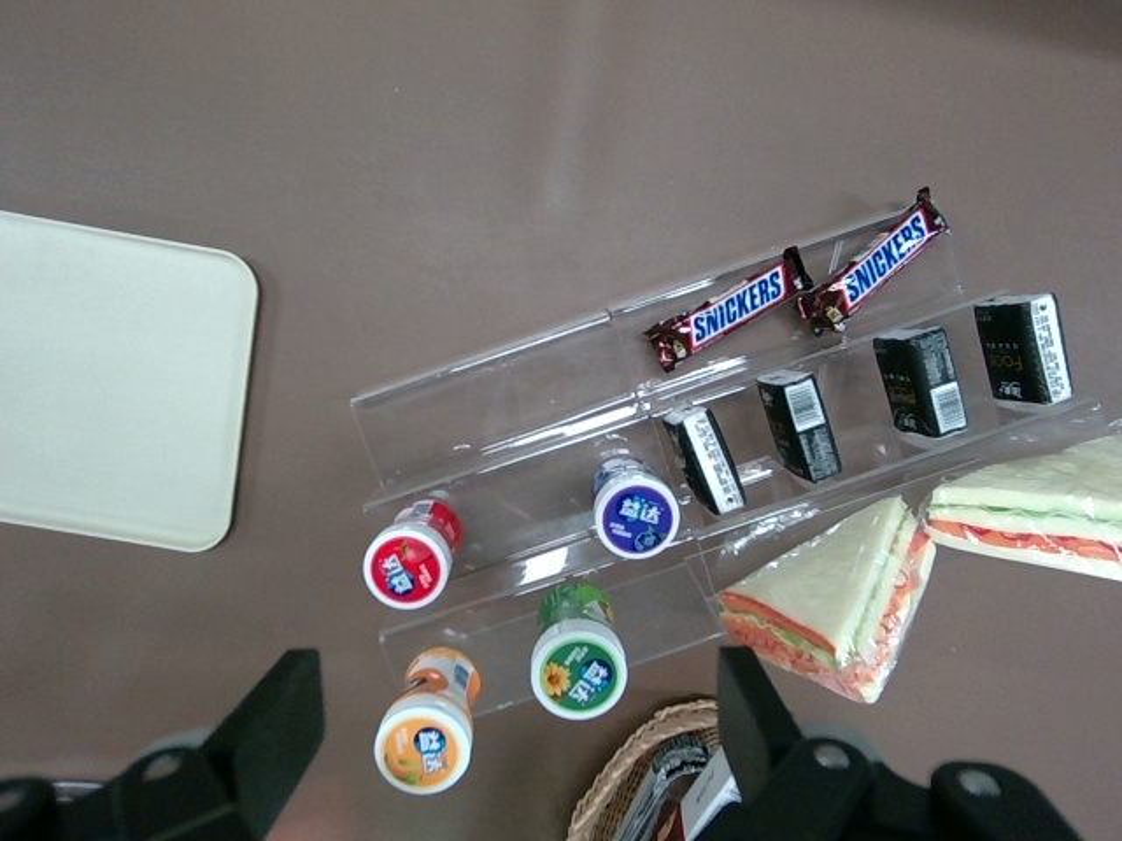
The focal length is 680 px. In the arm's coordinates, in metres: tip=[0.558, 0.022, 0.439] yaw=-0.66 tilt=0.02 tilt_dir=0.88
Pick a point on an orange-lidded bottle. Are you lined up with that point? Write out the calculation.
Orange-lidded bottle: pixel (426, 738)
Where the gripper would land: (560, 428)
Error right in the image ≈ -0.075 m
Error up in the image ≈ -0.149 m
Image right, in the arm's axes = (cos(yaw), sin(yaw)) = (cos(-0.66), sin(-0.66)) = (0.790, -0.613)
Image up, in the arm's axes = (-sin(yaw), cos(yaw)) = (0.613, 0.790)
Move = error right * image right + error up * image up = -0.075 * (0.790, -0.613) + (-0.149) * (0.613, 0.790) = (-0.151, -0.072) m
Target = tip + move = (0.558, 0.022) + (-0.151, -0.072) = (0.407, -0.050) m
Length of the move = sqrt((-0.151)^2 + (-0.072)^2) = 0.167 m
Lined up (within 0.02 m)? 0.167 >= 0.02, so no
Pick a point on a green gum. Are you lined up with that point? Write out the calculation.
Green gum: pixel (577, 657)
Where the gripper would land: (560, 428)
Error right in the image ≈ 0.012 m
Error up in the image ≈ -0.105 m
Image right, in the arm's axes = (cos(yaw), sin(yaw)) = (cos(-0.66), sin(-0.66)) = (0.790, -0.613)
Image up, in the arm's axes = (-sin(yaw), cos(yaw)) = (0.613, 0.790)
Move = error right * image right + error up * image up = 0.012 * (0.790, -0.613) + (-0.105) * (0.613, 0.790) = (-0.055, -0.090) m
Target = tip + move = (0.558, 0.022) + (-0.055, -0.090) = (0.503, -0.068) m
Length of the move = sqrt((-0.055)^2 + (-0.090)^2) = 0.105 m
Lined up (within 0.02 m)? 0.105 >= 0.02, so no
